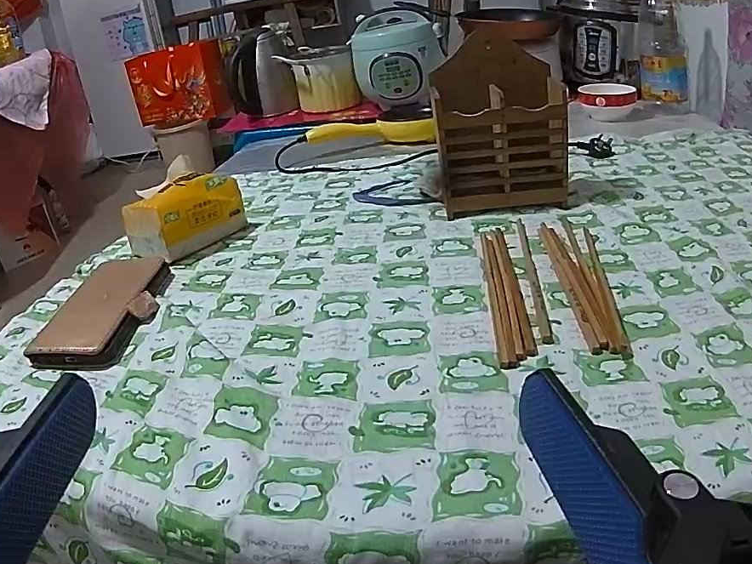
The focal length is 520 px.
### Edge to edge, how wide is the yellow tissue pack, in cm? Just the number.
8.1

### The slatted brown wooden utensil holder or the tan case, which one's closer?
tan case

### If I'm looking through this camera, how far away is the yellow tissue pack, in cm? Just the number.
56.5

